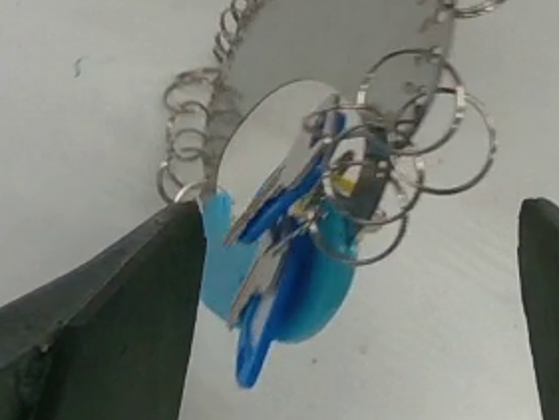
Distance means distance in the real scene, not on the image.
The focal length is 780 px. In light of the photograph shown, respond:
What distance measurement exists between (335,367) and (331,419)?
17 mm

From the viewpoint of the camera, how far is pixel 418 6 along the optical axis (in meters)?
0.166

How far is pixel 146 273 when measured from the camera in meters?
0.115

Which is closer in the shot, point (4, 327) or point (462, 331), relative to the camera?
point (4, 327)

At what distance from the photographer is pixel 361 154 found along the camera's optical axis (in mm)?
168

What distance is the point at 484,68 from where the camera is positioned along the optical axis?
0.336 meters

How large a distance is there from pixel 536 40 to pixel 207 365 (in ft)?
0.674

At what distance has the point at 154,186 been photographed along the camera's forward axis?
0.299m

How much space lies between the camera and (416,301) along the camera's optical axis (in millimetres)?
286

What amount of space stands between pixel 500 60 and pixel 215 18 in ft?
0.420

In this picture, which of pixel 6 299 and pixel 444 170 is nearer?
pixel 6 299

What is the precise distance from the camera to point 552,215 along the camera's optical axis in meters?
0.129

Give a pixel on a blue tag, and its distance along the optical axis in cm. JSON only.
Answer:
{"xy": [289, 281], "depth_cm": 18.5}

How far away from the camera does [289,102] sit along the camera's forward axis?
0.308 meters

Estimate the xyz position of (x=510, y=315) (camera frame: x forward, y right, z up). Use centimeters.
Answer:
(28.7, 8.6, -3.9)

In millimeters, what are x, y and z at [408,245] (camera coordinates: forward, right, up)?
(296, 49, -13)

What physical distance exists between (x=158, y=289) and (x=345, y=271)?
69 mm

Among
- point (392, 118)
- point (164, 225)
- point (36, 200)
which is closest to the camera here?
point (164, 225)
